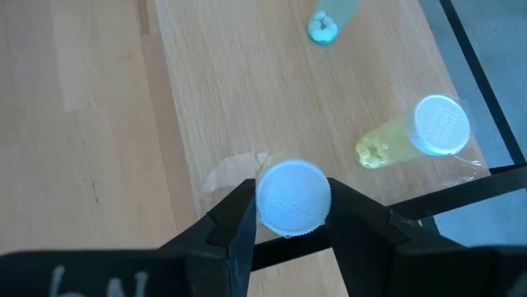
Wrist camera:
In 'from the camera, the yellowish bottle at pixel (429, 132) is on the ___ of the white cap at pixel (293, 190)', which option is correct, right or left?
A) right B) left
A
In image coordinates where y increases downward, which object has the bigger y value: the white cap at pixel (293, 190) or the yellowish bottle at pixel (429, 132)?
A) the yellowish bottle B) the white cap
B
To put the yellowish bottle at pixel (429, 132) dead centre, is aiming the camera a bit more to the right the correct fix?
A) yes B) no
A
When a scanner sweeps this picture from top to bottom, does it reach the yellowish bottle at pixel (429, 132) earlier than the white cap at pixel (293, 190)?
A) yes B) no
A
